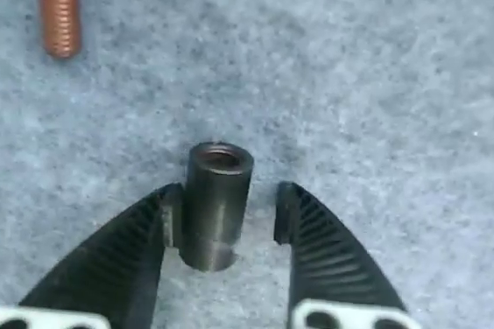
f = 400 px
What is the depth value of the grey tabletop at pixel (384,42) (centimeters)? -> 10.4 centimeters
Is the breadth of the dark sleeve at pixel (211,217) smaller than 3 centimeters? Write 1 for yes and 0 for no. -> 1
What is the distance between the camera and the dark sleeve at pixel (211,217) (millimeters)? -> 103 millimeters
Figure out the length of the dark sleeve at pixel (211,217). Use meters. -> 0.036 meters
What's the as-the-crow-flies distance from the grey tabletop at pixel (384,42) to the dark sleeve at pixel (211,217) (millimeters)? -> 64 millimeters
